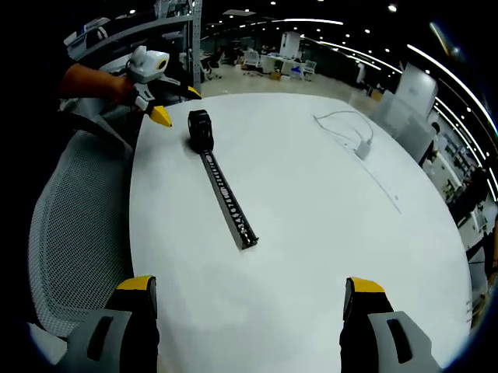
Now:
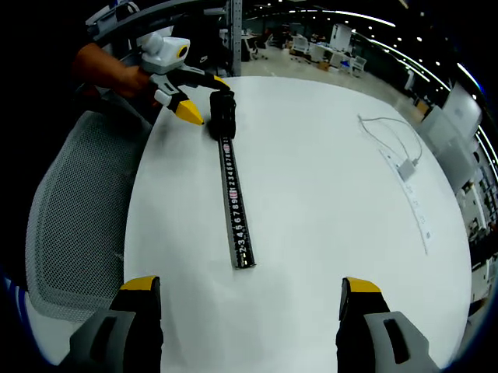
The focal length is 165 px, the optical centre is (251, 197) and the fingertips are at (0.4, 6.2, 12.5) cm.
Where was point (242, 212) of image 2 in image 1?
[235, 203]
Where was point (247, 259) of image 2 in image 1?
[249, 237]
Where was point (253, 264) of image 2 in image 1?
[255, 239]
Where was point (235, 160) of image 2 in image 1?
[219, 166]
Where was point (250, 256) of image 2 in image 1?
[251, 234]
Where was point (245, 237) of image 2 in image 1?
[243, 221]
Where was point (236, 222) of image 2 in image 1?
[233, 212]
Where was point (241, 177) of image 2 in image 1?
[228, 179]
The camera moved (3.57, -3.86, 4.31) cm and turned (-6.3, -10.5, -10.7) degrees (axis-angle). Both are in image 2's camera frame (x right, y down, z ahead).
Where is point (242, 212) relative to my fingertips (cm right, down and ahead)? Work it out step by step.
Same point in image 1: (235, 203)
Lens distortion: small
Corrected for the turn = (235, 203) rotated by (6.3, 10.5, 10.7) degrees = (266, 185)
Disparity in y = 185 − 212 = -27 px
Pixels from centre = 185 − 197 = -12 px
Depth = (focal length × move down − pixels from centre × move ahead) ÷ disparity = (165 × (-3.86) − (-12) × 4.31) ÷ (-27) = (-636.9 − (-51.72)) ÷ (-27) = -585.18 ÷ (-27) = 21.7 cm
Right of the camera = (x − centre x) × depth ÷ focal length = (242 − 251) × 21.7 ÷ 165 = -1.2 cm
Down from the camera = (y − centre y) × depth ÷ focal length = (212 − 197) × 21.7 ÷ 165 = 2.0 cm
From the fingertips = (right, down, depth) − fingertips = (-1.2, 2.0, 21.7) − (0.4, 6.2, 12.5) = (-1.6, -4.2, 9.2) cm
Between the fingers? no
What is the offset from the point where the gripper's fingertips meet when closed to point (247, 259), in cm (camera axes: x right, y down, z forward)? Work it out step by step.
Same point in image 1: (249, 237)
Lens distortion: small
Corrected for the turn = (249, 237) rotated by (6.3, 10.5, 10.7) degrees = (273, 220)
Disparity in y = 220 − 259 = -39 px
Pixels from centre = 220 − 197 = 23 px
Depth = (focal length × move down − pixels from centre × move ahead) ÷ disparity = (165 × (-3.86) − 23 × 4.31) ÷ (-39) = (-636.9 − 99.13) ÷ (-39) = -736.03 ÷ (-39) = 18.9 cm
Right of the camera ≈ -0.4 cm
Down from the camera ≈ 7.4 cm
From the fingertips = (right, down, depth) − fingertips = (-0.4, 7.4, 18.9) − (0.4, 6.2, 12.5) = (-0.8, 1.2, 6.4) cm
Between the fingers? no
